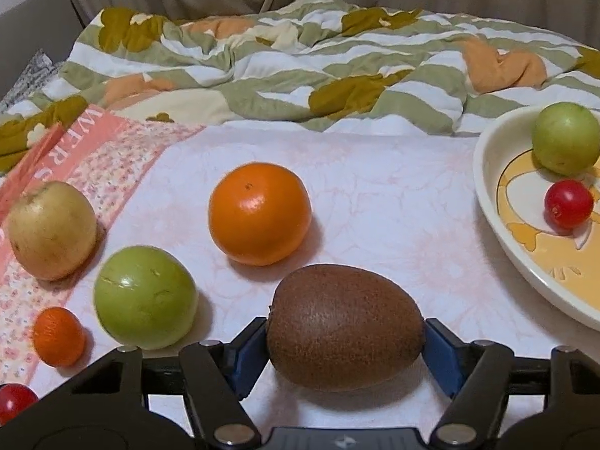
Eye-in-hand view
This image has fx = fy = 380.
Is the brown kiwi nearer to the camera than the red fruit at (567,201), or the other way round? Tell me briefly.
Looks like the brown kiwi.
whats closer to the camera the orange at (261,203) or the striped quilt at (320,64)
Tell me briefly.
The orange is the nearer one.
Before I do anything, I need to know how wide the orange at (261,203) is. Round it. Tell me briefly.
Approximately 2 in.
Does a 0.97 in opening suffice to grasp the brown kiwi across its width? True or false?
false
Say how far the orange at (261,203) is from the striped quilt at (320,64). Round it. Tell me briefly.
Around 28 in, point to point.
